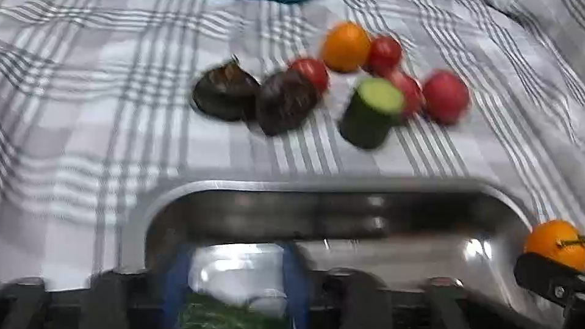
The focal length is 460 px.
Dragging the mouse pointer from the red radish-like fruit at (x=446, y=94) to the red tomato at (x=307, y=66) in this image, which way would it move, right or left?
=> left
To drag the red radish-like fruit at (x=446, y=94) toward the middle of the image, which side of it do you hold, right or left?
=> left
